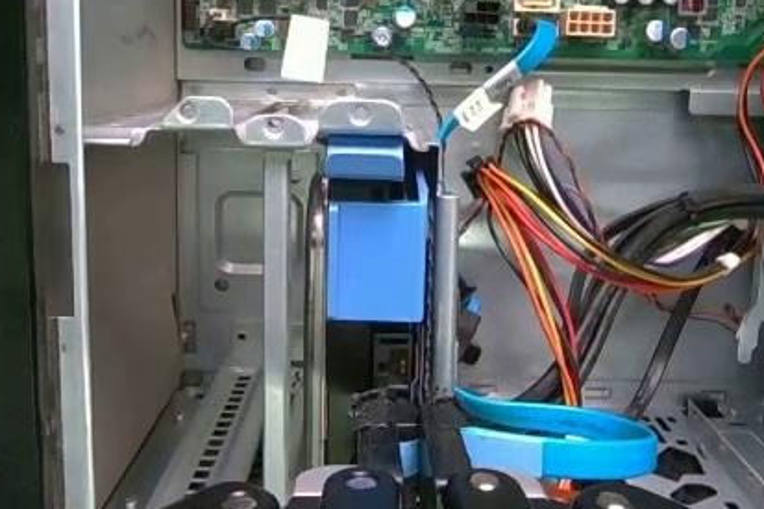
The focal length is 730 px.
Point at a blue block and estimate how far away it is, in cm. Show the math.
Position in the image: (376, 241)
Endpoints: (378, 202), (378, 321)
Apparent size = 321 - 202 = 119 px
True size ≈ 2.6 cm
Distance = focal length × true size / apparent size = 730 × 2.6 / 119 = 15.9 cm
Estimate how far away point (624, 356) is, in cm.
31.6
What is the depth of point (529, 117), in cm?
28.7
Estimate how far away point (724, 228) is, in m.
0.286
